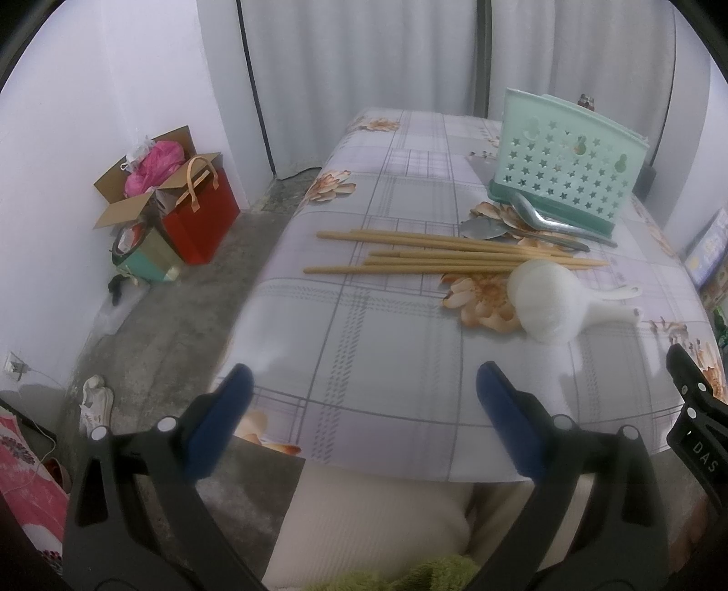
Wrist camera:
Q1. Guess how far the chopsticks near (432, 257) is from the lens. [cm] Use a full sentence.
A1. The chopsticks near (432, 257) is at a depth of 24.7 centimeters.

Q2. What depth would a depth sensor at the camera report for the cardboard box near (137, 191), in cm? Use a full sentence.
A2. The cardboard box near (137, 191) lies at roughly 79.3 centimeters from the camera.

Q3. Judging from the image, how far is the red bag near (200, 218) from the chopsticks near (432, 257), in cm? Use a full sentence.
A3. Going straight from the red bag near (200, 218) to the chopsticks near (432, 257) covers 98.8 centimeters.

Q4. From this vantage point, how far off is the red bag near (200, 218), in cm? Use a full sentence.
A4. The red bag near (200, 218) lies at roughly 91.2 centimeters from the camera.

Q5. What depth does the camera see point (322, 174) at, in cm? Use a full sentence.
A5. Relative to the camera, point (322, 174) sits at a depth of 37.0 centimeters.

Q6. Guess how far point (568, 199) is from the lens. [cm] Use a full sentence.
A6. From where the picture was taken, point (568, 199) is about 25.5 centimeters away.

